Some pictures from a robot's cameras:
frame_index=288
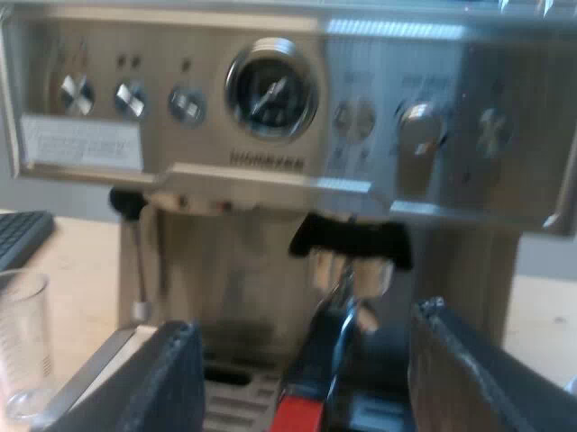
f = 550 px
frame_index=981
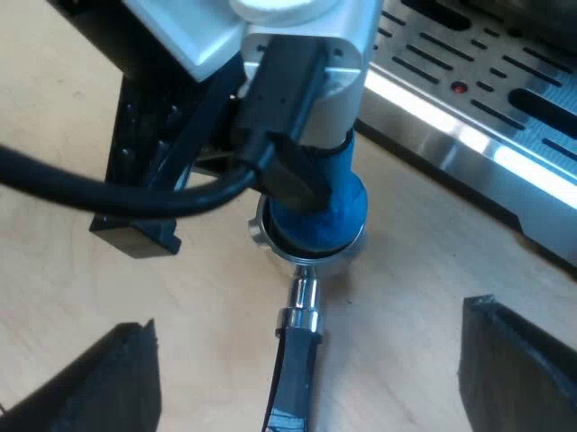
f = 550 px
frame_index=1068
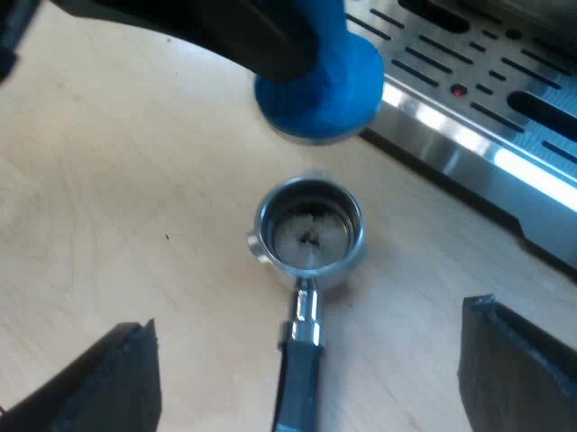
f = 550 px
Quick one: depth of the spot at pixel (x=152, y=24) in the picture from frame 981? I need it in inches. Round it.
6 inches.
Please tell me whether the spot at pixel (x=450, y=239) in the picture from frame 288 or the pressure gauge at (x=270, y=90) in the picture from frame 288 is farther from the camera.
The spot at pixel (x=450, y=239) in the picture from frame 288.
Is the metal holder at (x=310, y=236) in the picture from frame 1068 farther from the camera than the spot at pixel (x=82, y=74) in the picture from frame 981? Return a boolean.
False
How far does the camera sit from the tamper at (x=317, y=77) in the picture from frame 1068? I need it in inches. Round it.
8 inches.
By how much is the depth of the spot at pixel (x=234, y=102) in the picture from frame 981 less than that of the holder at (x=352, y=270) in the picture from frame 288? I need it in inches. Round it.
6 inches.
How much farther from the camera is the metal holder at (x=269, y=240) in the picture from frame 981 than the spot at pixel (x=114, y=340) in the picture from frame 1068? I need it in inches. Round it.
8 inches.
